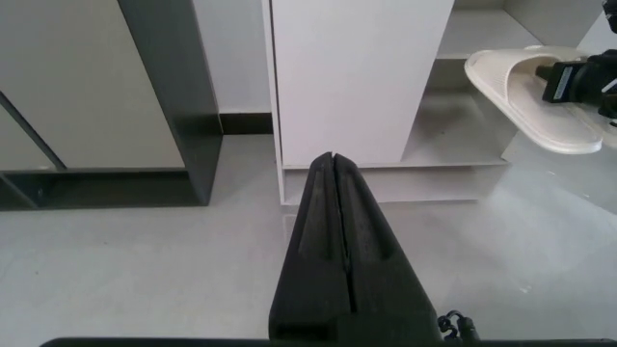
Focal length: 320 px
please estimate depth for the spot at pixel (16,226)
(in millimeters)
702 millimetres
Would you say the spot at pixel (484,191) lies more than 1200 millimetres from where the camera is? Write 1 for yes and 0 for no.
0
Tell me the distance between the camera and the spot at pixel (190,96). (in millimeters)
639 millimetres
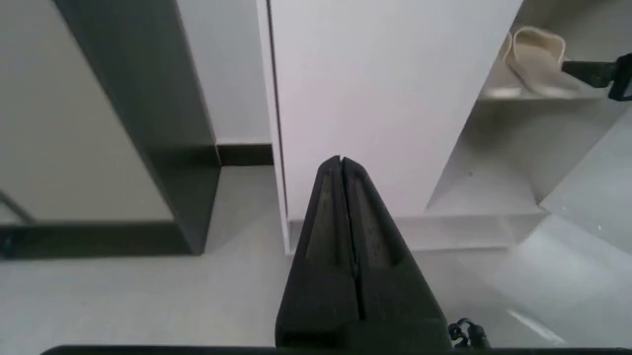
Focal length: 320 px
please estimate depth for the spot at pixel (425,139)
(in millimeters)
442 millimetres
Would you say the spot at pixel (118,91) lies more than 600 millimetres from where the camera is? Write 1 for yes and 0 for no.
0
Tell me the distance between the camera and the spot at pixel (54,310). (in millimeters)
597 millimetres
